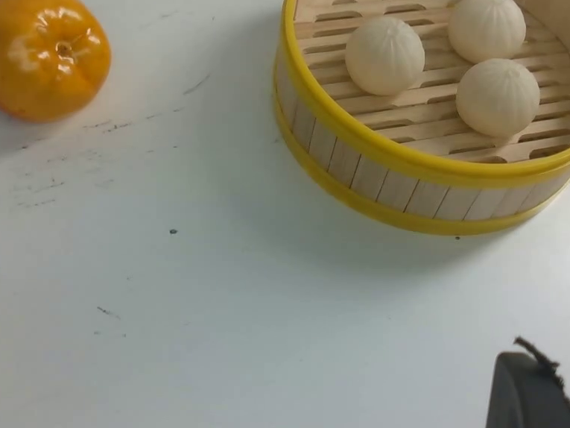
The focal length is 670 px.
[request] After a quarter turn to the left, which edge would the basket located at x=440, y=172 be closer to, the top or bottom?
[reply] Top.
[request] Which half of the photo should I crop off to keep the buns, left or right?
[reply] Left.
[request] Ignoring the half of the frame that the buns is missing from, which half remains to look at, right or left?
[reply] Right.
